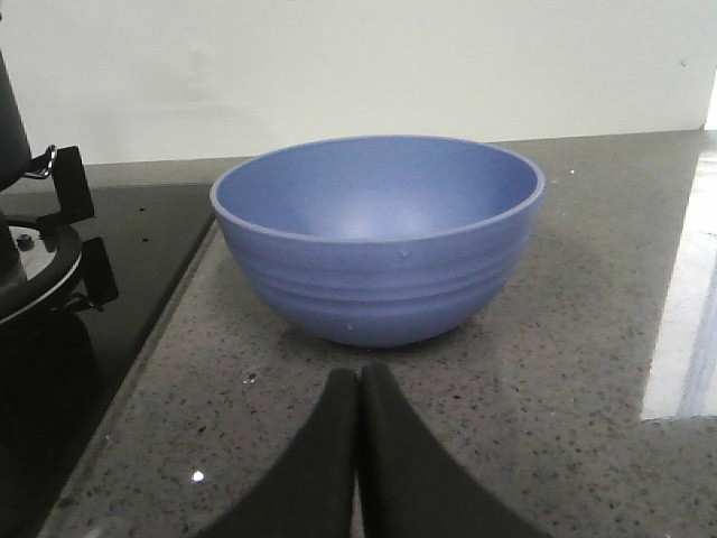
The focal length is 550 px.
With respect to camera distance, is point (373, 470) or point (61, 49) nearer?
point (373, 470)

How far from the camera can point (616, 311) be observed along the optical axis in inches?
10.93

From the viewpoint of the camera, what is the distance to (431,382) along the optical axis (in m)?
0.234

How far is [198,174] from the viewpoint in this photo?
1.716 ft

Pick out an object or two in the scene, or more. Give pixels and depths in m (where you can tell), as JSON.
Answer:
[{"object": "speckled counter", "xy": [538, 371], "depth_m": 0.237}, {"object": "blue bowl", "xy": [380, 235]}]

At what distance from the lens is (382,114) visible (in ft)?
1.898

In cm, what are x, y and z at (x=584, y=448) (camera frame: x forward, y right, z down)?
(19.8, 7.9, 6.8)

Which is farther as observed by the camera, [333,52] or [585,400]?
[333,52]

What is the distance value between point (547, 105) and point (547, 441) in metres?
0.471

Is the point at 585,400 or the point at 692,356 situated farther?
the point at 692,356

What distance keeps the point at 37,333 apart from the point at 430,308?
0.197 metres

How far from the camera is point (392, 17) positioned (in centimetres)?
54.1

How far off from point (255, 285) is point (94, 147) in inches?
16.64

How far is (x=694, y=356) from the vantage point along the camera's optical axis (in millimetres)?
243

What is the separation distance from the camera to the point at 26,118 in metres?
0.544

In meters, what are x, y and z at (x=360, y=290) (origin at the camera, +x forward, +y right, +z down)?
(0.201, -0.001, 0.012)

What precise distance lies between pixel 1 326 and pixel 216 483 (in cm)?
16.3

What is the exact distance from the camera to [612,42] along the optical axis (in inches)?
22.33
